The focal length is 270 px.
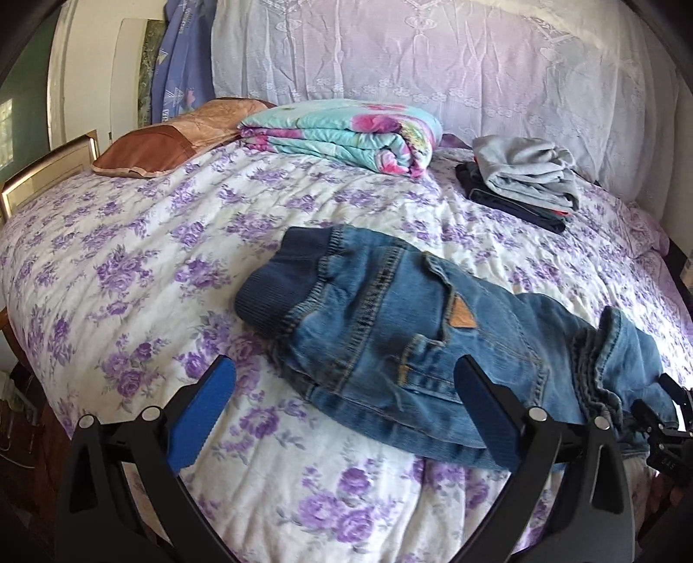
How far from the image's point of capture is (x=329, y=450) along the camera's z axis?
0.396 feet

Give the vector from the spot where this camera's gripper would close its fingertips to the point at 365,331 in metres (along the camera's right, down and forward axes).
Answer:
(0.012, -0.009, 0.014)

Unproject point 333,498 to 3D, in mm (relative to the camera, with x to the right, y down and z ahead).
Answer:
(-6, 107, 101)

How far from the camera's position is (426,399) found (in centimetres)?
11.9

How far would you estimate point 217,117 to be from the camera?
1.857 feet

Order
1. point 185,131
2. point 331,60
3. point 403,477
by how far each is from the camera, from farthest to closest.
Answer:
point 331,60, point 185,131, point 403,477

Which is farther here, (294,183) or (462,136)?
(462,136)

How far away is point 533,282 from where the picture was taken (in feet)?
0.94

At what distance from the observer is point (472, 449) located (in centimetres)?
12.1

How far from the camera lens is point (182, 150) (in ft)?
1.45

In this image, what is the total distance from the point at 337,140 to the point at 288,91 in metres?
0.54

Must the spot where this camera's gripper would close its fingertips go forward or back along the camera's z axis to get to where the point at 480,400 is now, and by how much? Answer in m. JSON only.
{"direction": "back", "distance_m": 0.048}

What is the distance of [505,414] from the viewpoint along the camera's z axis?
0.07 meters

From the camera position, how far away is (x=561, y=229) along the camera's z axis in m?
0.44

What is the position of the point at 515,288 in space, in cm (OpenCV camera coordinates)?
(20.5, 0.5, 27.2)

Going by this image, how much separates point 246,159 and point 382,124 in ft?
0.91

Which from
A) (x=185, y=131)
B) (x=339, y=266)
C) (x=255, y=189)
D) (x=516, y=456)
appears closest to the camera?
(x=516, y=456)

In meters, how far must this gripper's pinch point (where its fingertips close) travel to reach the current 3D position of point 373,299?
0.04

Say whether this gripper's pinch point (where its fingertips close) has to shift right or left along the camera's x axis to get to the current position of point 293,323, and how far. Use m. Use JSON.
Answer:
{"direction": "left", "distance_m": 0.025}

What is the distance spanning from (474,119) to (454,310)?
0.84m

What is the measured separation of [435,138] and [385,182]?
28.2cm

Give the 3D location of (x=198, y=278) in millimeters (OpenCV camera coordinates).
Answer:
(-125, -5, 204)

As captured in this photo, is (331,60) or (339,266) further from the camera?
(331,60)

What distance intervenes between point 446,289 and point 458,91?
0.83 metres

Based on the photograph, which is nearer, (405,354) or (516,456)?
(516,456)

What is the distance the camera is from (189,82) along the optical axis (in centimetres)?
82.7

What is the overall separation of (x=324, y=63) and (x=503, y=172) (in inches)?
27.85
